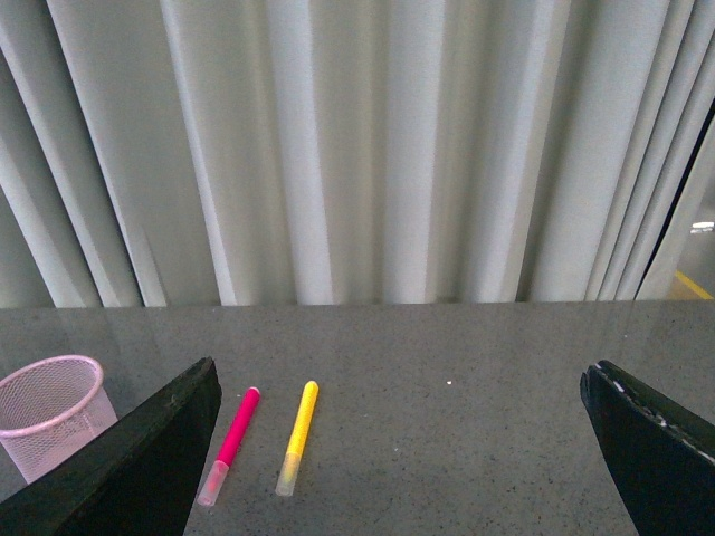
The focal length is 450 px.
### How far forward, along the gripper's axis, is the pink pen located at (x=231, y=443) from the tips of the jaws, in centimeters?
Approx. 20.8cm.

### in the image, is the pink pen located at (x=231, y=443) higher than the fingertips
No.

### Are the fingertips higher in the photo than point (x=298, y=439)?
Yes.

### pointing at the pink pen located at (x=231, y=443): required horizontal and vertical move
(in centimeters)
Left 12.9cm, down 28.3cm.

